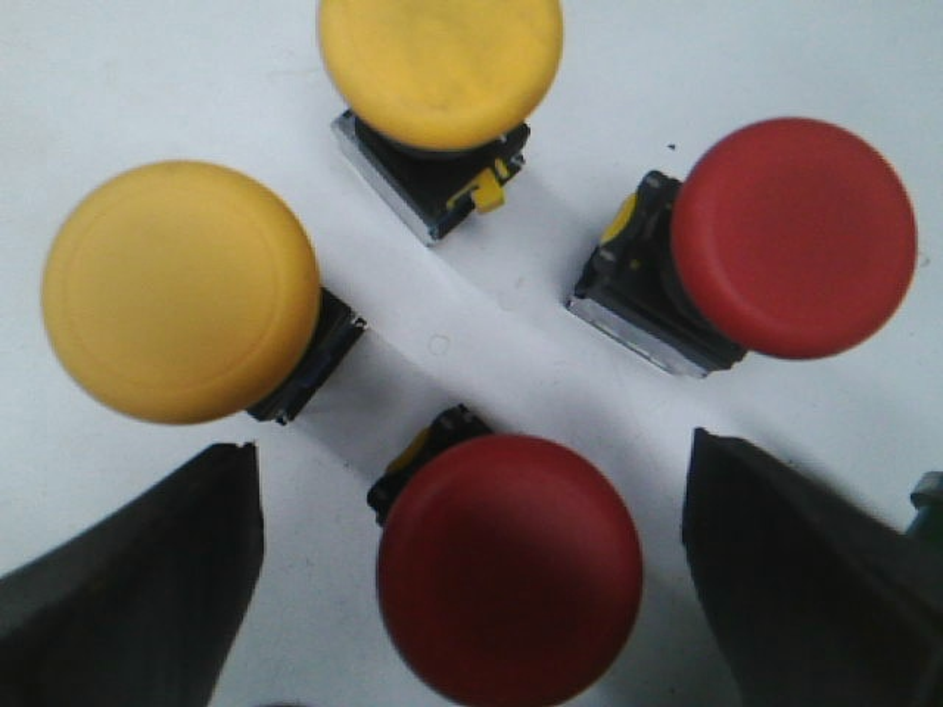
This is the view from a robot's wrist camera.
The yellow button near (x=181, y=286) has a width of 38 millimeters.
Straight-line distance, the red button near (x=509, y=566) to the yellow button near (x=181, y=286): 61 millimeters.
